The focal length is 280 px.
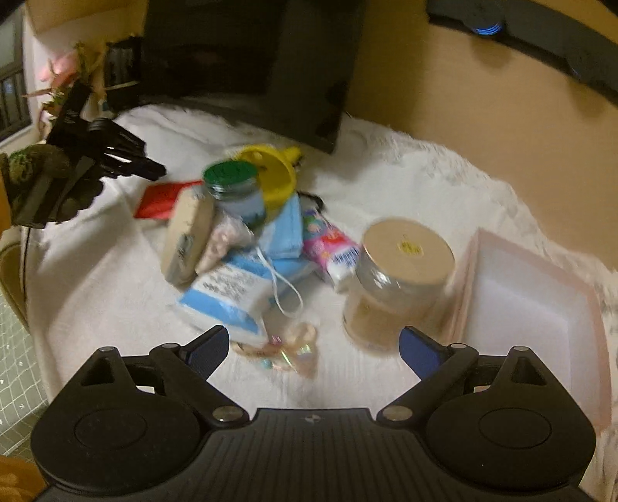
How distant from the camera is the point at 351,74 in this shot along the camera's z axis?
0.297 meters

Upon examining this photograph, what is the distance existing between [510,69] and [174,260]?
1.525 ft

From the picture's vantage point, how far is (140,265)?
11.82 inches

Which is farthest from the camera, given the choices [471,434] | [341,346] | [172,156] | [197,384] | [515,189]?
[172,156]

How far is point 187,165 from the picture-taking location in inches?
15.93

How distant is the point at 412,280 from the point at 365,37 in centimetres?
41.7

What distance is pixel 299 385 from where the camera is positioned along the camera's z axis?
22.3 cm

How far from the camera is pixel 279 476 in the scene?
0.127 feet

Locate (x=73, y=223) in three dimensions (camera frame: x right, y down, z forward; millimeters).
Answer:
(-383, -56, 345)

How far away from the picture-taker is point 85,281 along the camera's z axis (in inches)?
10.66

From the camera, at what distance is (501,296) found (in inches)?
12.11

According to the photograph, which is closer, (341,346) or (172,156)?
(341,346)

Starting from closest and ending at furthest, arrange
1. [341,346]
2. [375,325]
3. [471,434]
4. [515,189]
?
[471,434] → [375,325] → [341,346] → [515,189]

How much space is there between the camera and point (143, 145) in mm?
310

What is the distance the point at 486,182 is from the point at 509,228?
0.241 ft

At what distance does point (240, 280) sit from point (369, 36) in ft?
1.398

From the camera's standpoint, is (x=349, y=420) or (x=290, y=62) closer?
(x=349, y=420)

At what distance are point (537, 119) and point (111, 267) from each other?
582 mm

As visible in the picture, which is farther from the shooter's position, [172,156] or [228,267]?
[172,156]

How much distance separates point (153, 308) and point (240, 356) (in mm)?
108

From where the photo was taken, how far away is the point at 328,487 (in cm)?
3.6

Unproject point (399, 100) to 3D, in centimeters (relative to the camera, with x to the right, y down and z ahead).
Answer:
(13.7, -24.9, 39.5)

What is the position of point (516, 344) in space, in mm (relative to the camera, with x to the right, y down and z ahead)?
(229, 96, 258)
